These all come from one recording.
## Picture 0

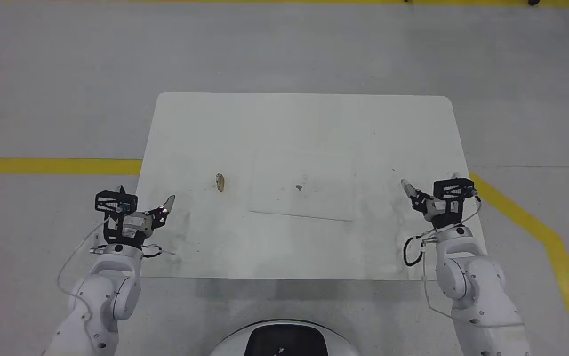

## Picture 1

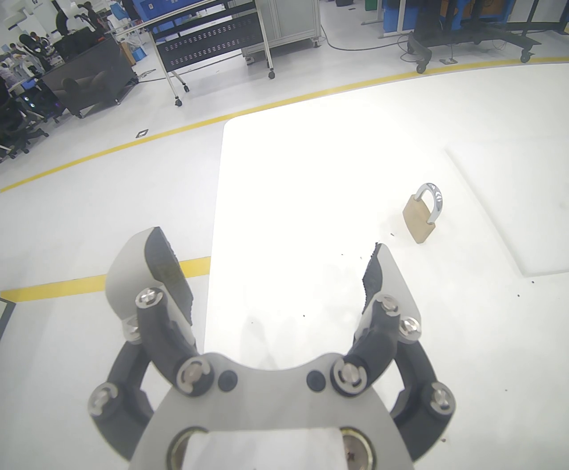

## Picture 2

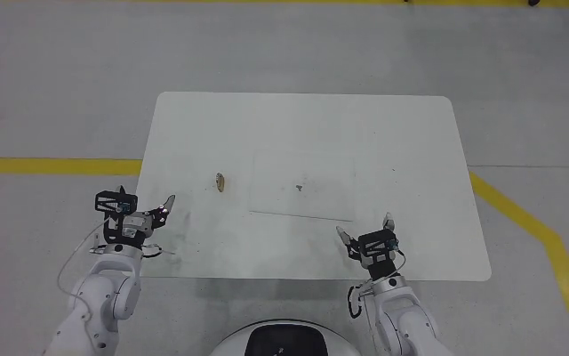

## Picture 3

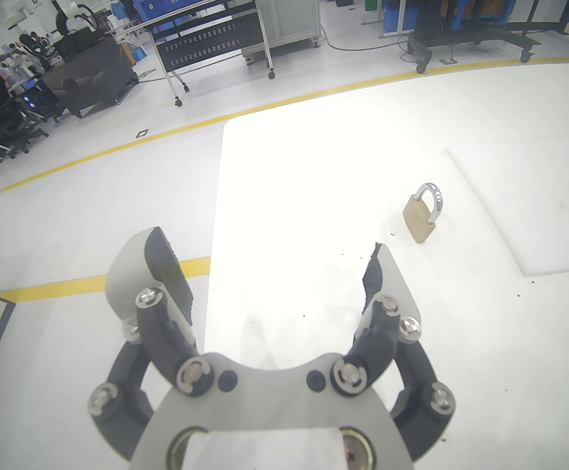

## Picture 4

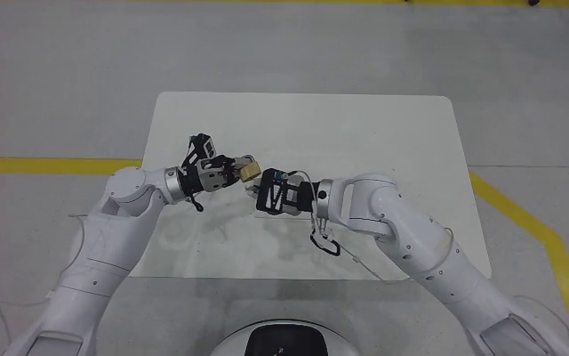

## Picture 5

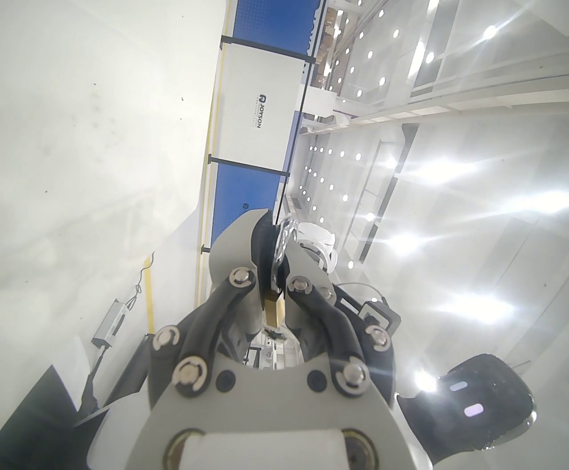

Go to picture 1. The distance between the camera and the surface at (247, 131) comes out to 40.0 centimeters.
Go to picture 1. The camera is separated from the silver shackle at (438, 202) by 20.1 centimeters.
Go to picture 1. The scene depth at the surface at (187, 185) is 144.7 centimeters.
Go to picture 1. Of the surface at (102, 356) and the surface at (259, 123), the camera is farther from the surface at (102, 356).
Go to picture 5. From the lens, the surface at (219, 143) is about 298.0 centimeters away.
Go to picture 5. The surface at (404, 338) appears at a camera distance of 461.1 centimeters.
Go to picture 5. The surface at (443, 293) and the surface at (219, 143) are 490.2 centimeters apart.
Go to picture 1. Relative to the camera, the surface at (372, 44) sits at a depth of 222.5 centimeters.
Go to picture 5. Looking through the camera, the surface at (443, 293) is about 407.0 centimeters away.
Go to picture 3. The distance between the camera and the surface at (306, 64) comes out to 223.5 centimeters.
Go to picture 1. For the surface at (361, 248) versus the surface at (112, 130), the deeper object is the surface at (112, 130).
